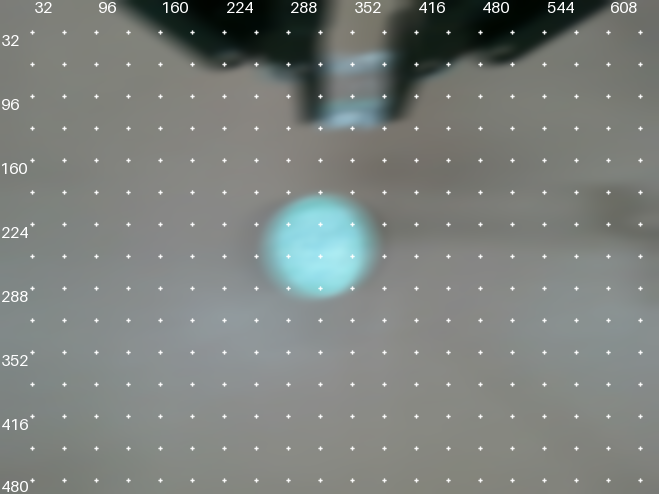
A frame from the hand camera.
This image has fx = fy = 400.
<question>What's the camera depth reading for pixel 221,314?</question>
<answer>~56.9 cm.</answer>
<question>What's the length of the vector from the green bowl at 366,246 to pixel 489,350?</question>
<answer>~23.5 cm.</answer>
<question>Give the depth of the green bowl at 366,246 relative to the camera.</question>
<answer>~54.4 cm.</answer>
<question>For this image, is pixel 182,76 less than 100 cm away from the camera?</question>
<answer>Yes.</answer>
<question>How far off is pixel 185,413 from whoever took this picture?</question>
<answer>~55.2 cm.</answer>
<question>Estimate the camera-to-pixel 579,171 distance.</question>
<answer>~59.9 cm.</answer>
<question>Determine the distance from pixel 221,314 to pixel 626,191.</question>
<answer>~63.0 cm.</answer>
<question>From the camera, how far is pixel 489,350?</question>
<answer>~56.8 cm.</answer>
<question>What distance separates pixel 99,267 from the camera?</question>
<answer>~57.3 cm.</answer>
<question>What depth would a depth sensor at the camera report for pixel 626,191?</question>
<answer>~59.7 cm.</answer>
